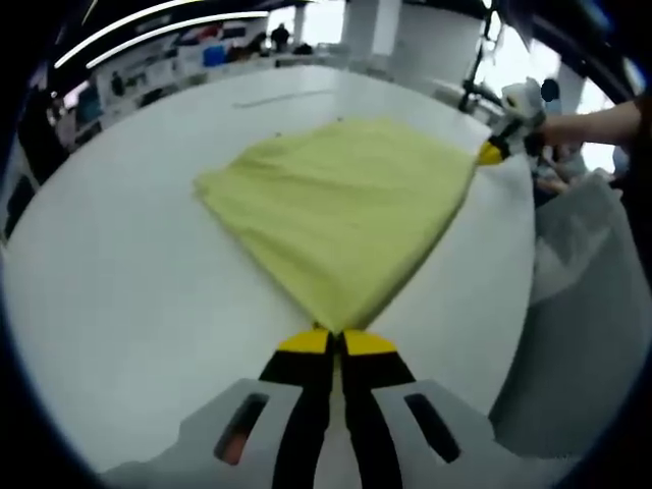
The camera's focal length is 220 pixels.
how far apart the yellow garment @ x=346, y=204 and the spot at x=288, y=100
In cm, please. -> ~37.7cm
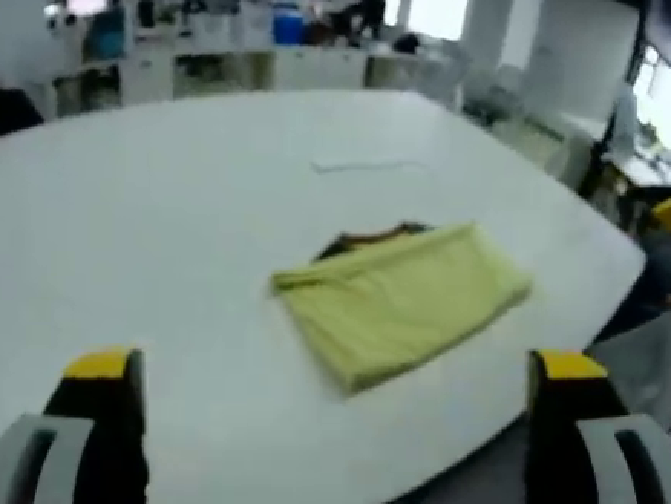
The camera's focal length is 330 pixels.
how far apart the thin pale strip @ x=363, y=164 and the yellow garment @ x=400, y=296
In cm, please. -> ~38.5cm
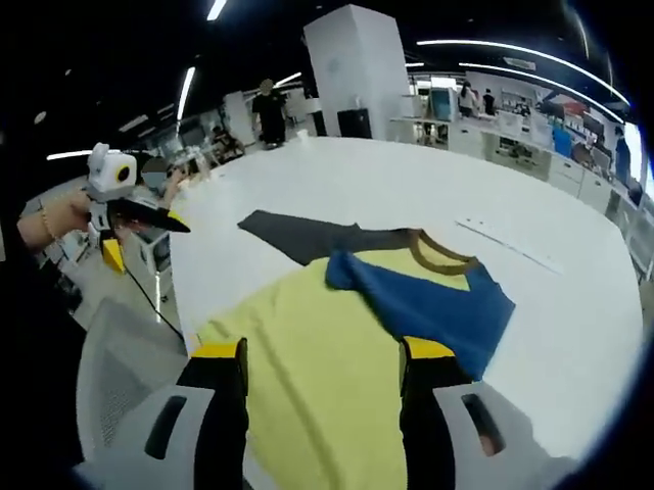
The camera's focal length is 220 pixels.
how far apart the blue sleeve @ x=439, y=306 and the table @ x=409, y=184
In cm, please. -> ~44.4cm
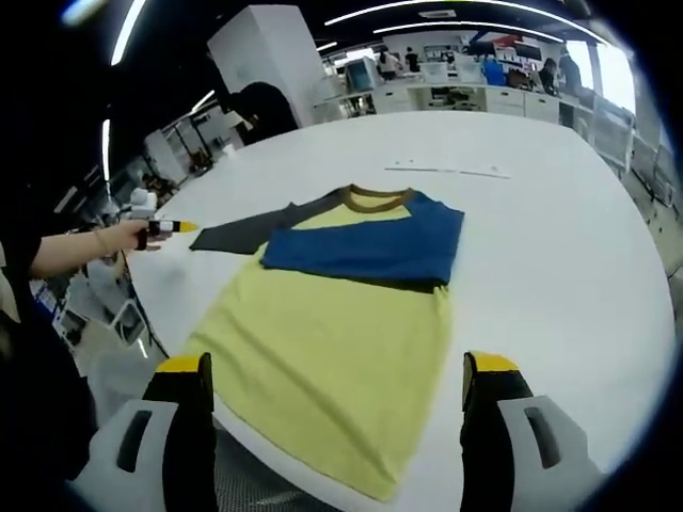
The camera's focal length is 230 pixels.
how far apart the thin pale strip @ x=448, y=168 and the blue sleeve @ x=374, y=248
In cm, please. -> ~27.7cm
